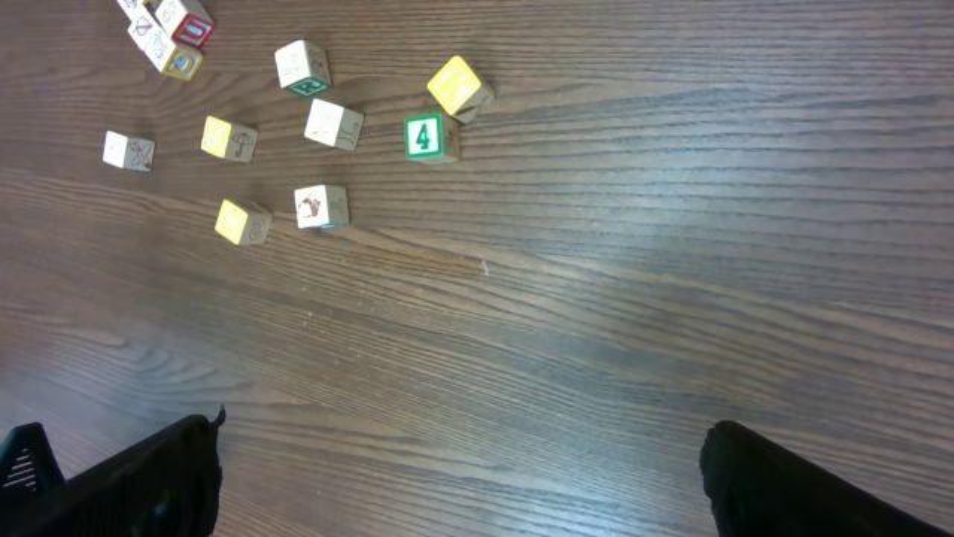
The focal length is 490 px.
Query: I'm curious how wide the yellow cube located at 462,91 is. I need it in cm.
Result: 3.6 cm
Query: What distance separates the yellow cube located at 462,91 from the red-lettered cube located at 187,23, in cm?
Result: 28.5 cm
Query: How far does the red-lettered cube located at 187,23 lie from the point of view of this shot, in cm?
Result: 42.5 cm
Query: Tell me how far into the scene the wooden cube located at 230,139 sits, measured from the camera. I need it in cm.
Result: 41.0 cm
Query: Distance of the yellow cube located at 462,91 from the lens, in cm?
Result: 32.5 cm
